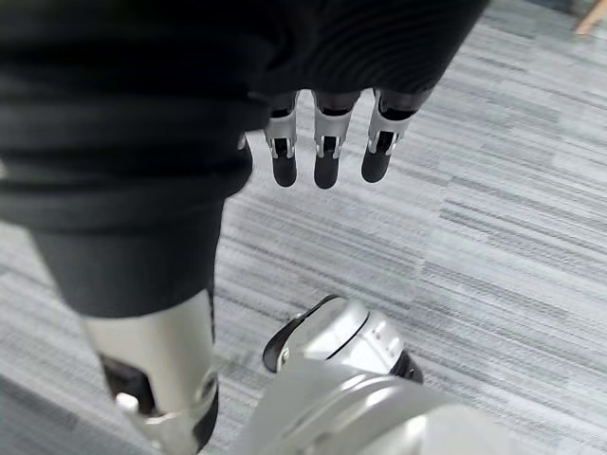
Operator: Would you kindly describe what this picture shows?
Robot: A robotic hand with black and silver fingers is seen up close above a streaked grey floor, with white and silver robot-like parts below it.
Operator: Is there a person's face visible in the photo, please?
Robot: No, there is no person's face in view.
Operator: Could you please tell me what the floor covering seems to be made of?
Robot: Carpet or a similar textile
Operator: Out of the point at x=79, y=340 and the point at x=465, y=136, which one is the farther away?
Robot: The point at x=465, y=136.
Operator: distance from camera to the point at x=205, y=369?
Robot: About 3.3 inches.
